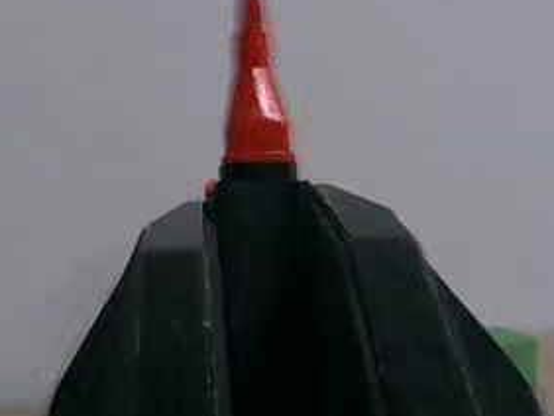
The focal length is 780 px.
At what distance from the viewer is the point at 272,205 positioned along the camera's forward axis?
3.55 inches

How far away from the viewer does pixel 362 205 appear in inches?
3.42

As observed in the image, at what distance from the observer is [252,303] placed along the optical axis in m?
0.088

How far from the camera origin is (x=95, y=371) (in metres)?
0.065

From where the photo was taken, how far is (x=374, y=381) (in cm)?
6.5

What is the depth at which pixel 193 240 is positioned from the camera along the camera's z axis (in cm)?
7.8

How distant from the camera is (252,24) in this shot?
0.341ft

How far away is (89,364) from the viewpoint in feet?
0.214

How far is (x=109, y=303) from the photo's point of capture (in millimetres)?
71
